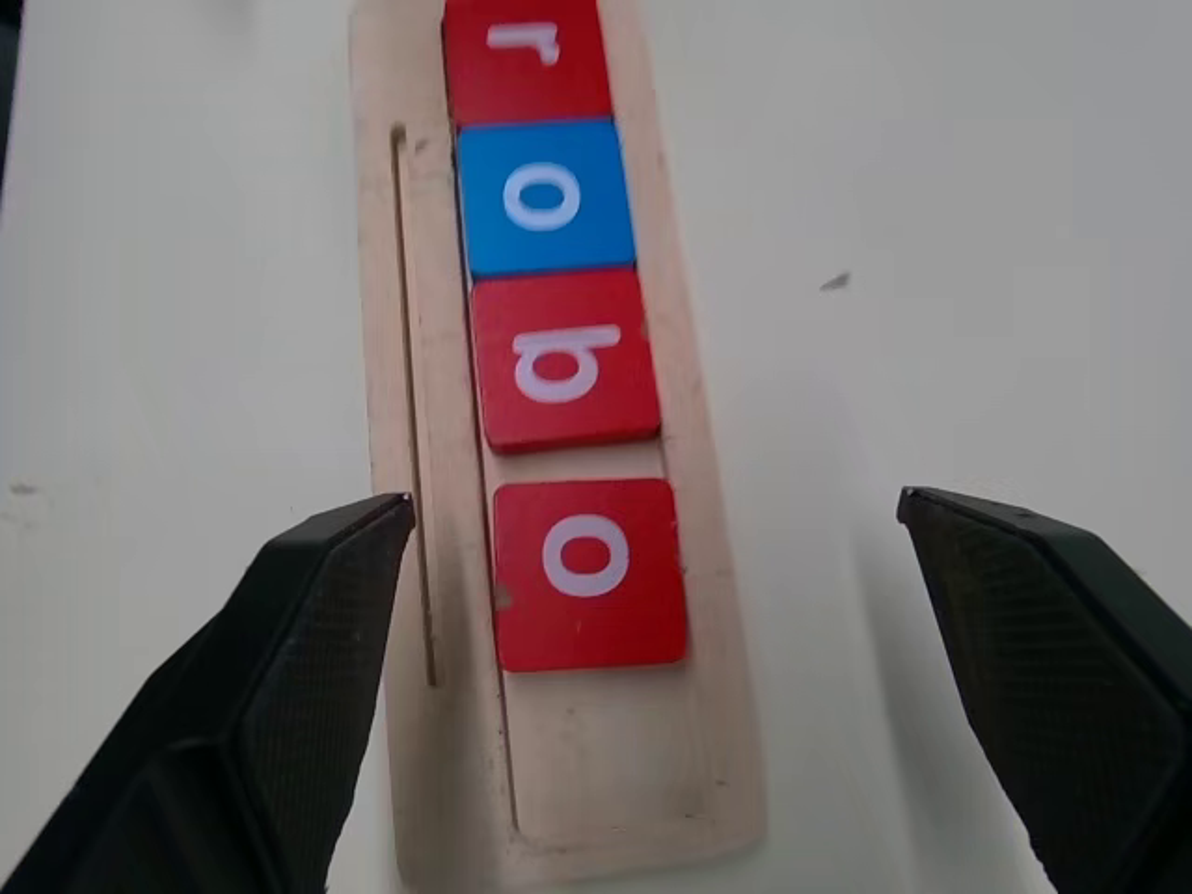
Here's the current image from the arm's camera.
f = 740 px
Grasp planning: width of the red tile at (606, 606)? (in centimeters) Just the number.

3.0

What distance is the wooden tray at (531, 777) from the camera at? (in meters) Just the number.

0.119

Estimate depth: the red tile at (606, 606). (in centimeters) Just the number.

12.1

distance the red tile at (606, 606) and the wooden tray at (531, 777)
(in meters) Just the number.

0.030

